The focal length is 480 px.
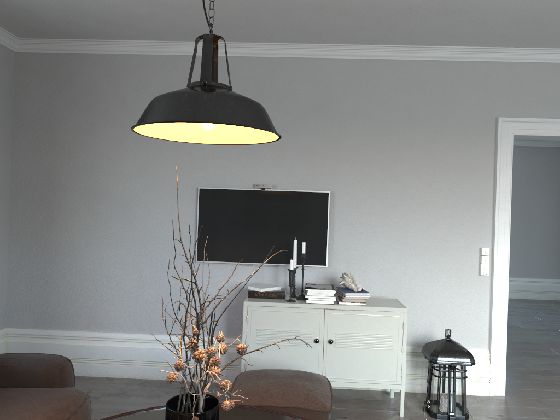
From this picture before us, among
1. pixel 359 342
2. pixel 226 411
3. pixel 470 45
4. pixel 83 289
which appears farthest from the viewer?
pixel 83 289

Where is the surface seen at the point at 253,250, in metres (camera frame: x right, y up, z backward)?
(-0.21, -0.35, -3.91)

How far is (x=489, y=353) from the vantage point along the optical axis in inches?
151

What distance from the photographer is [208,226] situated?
12.9 feet

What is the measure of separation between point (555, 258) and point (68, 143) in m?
7.98

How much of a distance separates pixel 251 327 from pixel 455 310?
166cm

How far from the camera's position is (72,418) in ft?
7.87

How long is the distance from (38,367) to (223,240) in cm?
166

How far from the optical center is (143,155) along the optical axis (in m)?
3.99

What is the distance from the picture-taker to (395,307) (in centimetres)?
342

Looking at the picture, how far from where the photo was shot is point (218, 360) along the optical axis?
1.51 m

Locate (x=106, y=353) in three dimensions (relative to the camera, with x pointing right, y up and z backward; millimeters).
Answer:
(-1409, -1194, -3948)

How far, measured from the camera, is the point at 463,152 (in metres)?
3.88

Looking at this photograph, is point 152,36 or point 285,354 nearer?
point 285,354

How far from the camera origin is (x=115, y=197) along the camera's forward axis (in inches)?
157

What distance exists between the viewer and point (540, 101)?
3853 mm

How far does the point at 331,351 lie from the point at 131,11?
2.73 meters

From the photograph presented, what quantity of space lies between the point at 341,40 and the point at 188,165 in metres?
1.57

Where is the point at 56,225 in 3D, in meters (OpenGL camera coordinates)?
(-1.86, -0.15, -4.02)

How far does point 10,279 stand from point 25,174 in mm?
882

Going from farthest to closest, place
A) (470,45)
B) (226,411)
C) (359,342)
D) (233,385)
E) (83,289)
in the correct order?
(83,289), (470,45), (359,342), (233,385), (226,411)

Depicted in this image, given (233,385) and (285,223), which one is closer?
(233,385)

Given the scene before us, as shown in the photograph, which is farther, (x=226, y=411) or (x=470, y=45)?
(x=470, y=45)
